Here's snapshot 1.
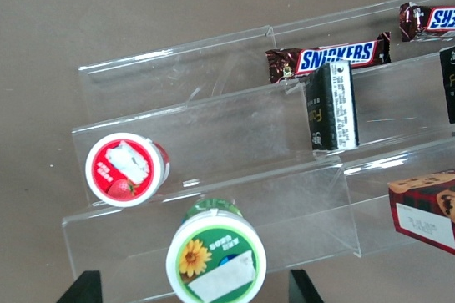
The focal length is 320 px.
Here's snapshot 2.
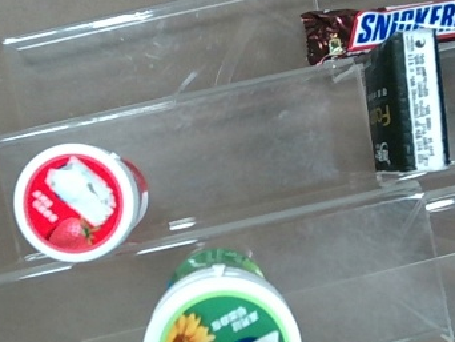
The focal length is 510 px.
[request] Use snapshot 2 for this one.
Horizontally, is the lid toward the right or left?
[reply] left
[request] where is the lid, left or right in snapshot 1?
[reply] left
